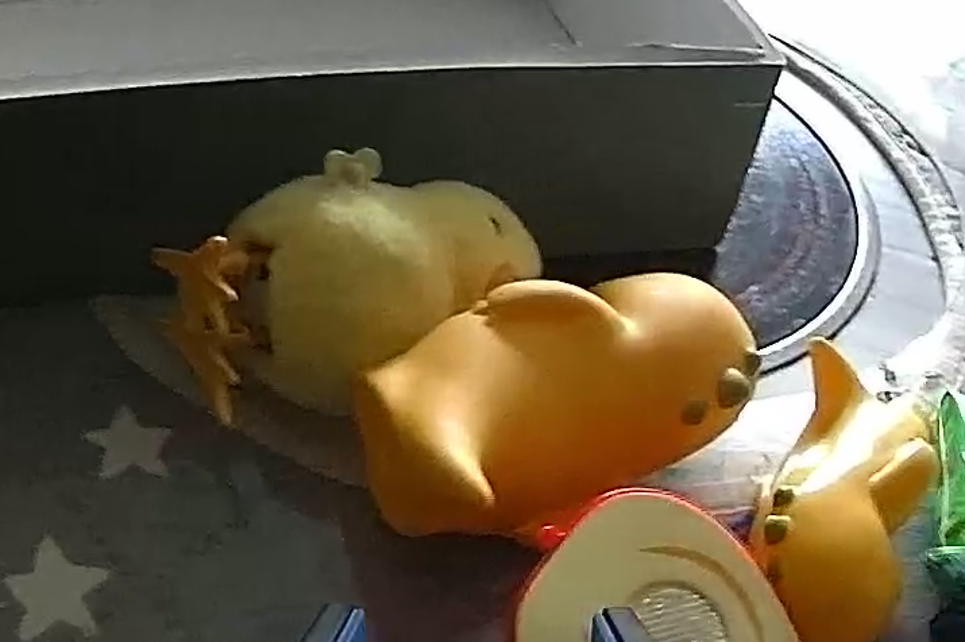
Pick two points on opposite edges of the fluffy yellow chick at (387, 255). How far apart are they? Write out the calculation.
Actual size ≈ 8.3 cm
Edge pixels: (192, 365), (493, 196)
Size in the image = √((493 − 192)² + (365 − 196)²) = 345 px
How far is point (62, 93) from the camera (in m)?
0.209
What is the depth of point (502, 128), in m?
0.256
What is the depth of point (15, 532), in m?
0.210
